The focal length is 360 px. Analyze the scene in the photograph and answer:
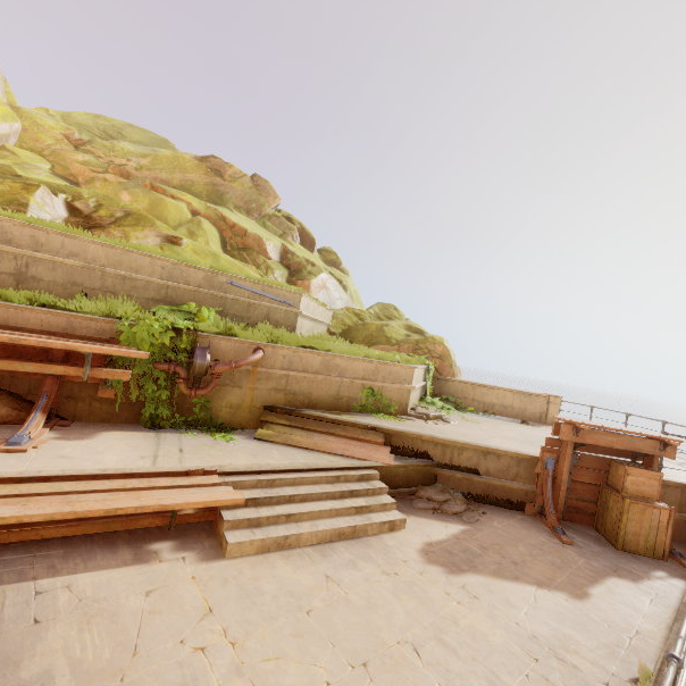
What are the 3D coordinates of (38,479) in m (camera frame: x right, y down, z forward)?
(-3.67, 1.65, 4.47)

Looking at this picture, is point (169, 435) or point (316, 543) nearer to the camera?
point (316, 543)

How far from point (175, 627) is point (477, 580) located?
12.5 ft

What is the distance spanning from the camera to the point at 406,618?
13.4ft

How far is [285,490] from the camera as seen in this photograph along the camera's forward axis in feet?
19.1

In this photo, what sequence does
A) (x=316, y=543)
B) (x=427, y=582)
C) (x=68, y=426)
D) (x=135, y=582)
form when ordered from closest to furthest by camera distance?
1. (x=135, y=582)
2. (x=427, y=582)
3. (x=316, y=543)
4. (x=68, y=426)

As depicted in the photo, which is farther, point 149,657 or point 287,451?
point 287,451

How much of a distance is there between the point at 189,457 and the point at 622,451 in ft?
28.2

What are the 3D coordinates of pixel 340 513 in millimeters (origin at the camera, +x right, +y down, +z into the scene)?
(-40, 2729, 5828)

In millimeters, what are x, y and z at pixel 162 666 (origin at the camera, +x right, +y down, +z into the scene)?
(-1509, 2714, 3108)

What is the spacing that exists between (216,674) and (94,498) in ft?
7.99

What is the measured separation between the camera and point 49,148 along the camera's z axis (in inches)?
627

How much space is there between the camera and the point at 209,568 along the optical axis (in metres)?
4.41

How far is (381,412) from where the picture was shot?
9.58m

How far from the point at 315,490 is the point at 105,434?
3.76m

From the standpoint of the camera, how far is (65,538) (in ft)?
14.8

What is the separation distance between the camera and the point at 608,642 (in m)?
4.23

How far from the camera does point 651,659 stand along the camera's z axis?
4067 millimetres

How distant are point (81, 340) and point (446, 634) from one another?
7.16 m

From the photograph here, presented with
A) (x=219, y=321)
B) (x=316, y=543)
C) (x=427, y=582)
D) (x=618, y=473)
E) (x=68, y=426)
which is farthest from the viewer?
(x=219, y=321)

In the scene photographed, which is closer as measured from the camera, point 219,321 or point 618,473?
point 618,473

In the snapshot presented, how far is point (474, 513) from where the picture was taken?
726 cm

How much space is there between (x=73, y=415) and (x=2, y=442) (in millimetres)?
1455
